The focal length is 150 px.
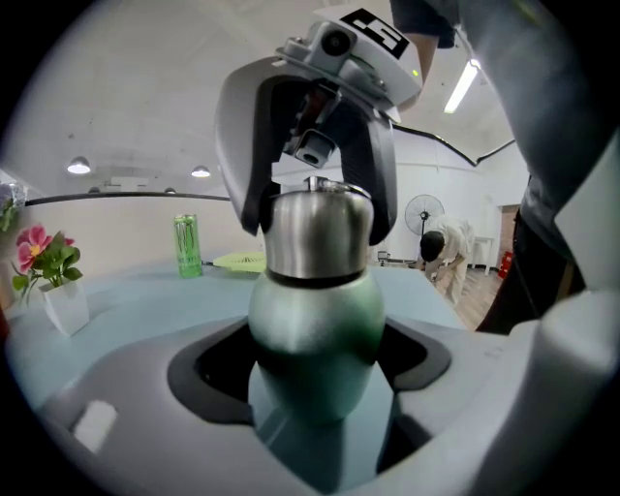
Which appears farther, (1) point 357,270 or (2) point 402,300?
(2) point 402,300

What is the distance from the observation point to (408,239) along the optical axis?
2.86m

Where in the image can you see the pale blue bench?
(145,290)

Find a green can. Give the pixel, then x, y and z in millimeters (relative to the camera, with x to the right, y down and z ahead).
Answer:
(187,244), at (-279, -5, 272)

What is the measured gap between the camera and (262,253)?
40.6 cm

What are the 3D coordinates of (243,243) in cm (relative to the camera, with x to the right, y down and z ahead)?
(-40.0, -1.8, 82.2)

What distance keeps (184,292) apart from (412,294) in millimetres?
420

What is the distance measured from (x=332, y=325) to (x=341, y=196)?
0.06 meters

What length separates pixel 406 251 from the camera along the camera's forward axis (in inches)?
114.44

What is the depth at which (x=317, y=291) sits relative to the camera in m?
0.07

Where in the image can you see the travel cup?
(315, 319)

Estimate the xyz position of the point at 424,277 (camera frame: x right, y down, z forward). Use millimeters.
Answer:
(278, 76, 299)

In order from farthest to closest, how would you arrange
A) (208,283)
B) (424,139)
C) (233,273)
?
1. (424,139)
2. (233,273)
3. (208,283)

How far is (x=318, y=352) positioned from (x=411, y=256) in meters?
3.58

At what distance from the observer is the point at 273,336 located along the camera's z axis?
0.07 metres

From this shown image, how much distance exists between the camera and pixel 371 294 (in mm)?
79

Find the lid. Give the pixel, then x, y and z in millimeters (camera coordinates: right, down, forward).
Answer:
(317, 232), at (3, -6, 65)

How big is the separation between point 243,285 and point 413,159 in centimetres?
383.6

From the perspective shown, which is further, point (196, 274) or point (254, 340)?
point (196, 274)

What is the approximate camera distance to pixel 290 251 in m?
0.07

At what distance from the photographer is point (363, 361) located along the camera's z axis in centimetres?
7.9
